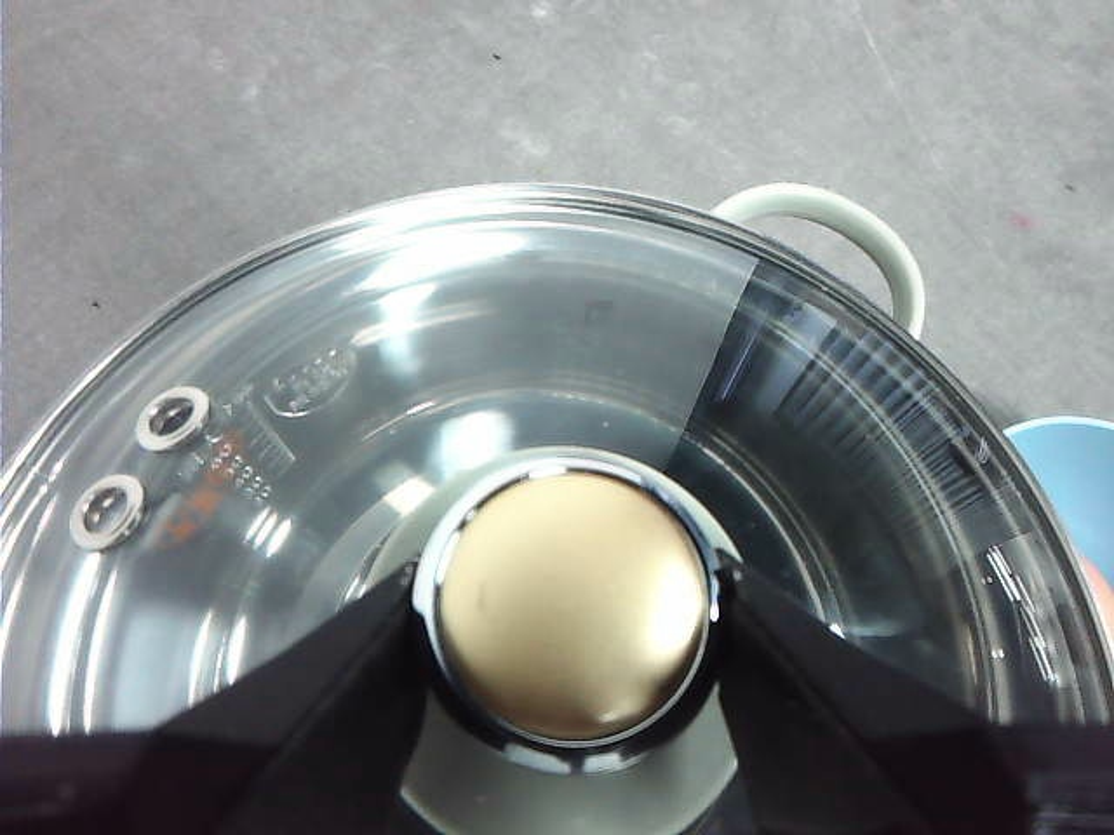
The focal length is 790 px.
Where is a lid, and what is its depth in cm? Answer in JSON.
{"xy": [218, 491], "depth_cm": 19.7}
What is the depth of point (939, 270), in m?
0.372
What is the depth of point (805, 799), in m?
0.089
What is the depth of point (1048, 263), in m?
0.377
